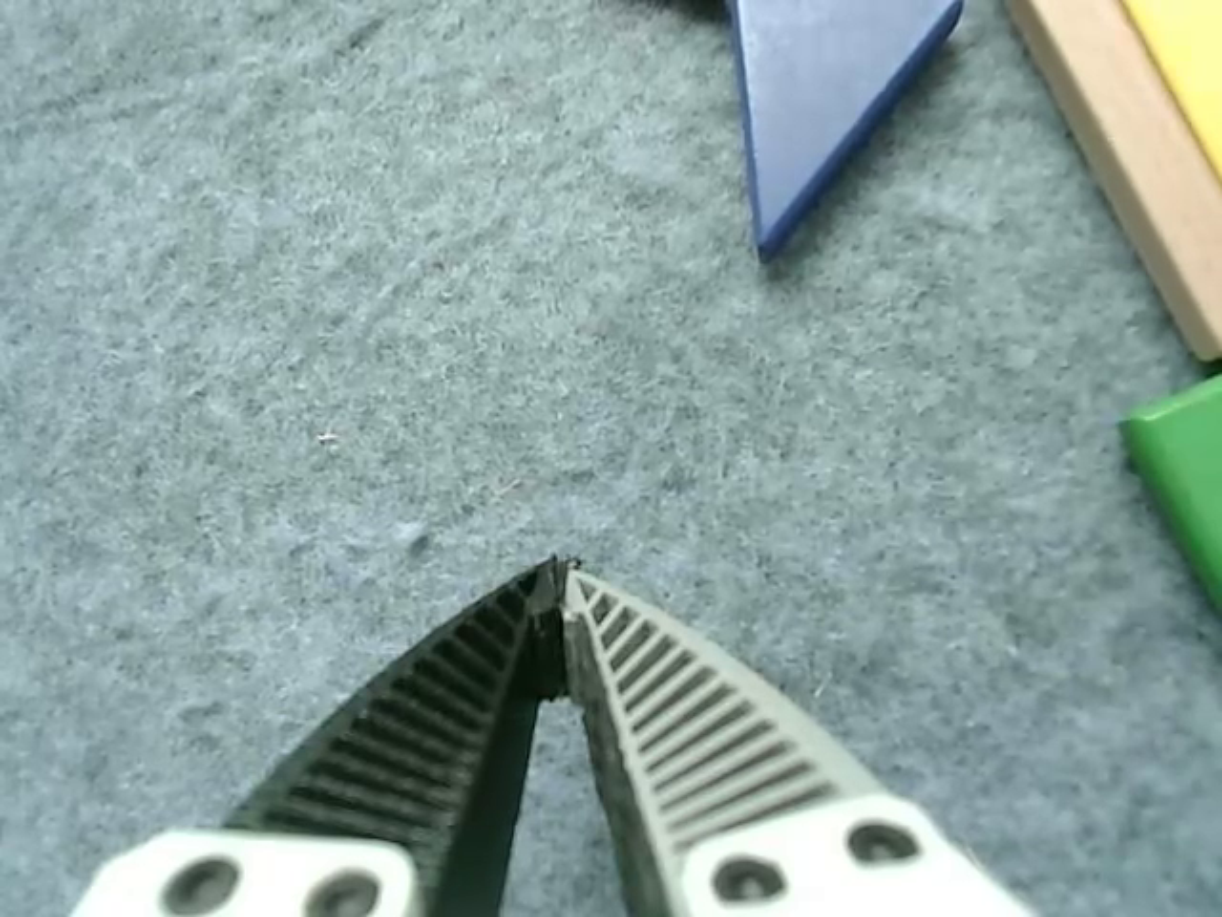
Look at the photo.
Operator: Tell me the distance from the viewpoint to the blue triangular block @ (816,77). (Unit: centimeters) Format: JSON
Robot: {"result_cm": 13.8}
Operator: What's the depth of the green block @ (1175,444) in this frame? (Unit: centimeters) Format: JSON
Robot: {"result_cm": 11.5}
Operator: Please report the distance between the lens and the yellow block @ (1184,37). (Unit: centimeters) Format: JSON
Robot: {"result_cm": 12.0}
